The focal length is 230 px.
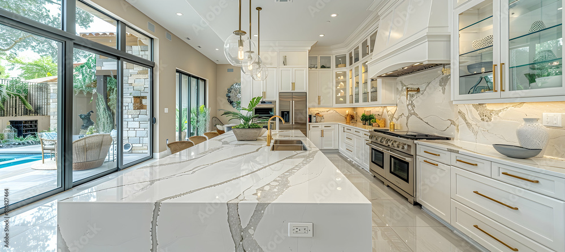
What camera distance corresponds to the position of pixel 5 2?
237 centimetres

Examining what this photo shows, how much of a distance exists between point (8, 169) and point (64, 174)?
554 millimetres

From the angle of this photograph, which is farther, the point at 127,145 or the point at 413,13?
the point at 127,145

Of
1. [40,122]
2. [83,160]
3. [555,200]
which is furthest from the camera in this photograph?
[83,160]

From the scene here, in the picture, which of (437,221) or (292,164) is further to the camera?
(437,221)

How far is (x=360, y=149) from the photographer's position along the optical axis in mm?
4547

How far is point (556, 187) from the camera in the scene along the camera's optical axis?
1360 mm

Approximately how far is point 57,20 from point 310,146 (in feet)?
12.1

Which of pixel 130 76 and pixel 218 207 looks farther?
pixel 130 76

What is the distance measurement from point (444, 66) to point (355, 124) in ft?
9.25

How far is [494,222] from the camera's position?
1.73 meters

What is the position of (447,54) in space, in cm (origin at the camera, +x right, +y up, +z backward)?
(185, 81, -254)

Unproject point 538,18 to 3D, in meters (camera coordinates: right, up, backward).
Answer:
(1.90, 0.79, -1.67)

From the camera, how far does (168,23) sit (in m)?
4.98

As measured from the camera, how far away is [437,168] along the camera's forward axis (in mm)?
2350

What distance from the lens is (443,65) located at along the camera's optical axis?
276 cm

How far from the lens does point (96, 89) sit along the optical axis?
3688mm

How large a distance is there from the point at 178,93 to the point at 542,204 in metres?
6.82

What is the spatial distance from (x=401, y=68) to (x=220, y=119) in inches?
285

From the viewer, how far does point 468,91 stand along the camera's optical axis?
2.25 meters

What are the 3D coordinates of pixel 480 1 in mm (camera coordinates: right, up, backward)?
(1819, 1142, -2072)

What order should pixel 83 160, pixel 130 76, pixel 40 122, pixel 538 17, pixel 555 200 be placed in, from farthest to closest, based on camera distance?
pixel 130 76 > pixel 83 160 > pixel 40 122 > pixel 538 17 > pixel 555 200

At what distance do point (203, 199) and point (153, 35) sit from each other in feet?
17.1
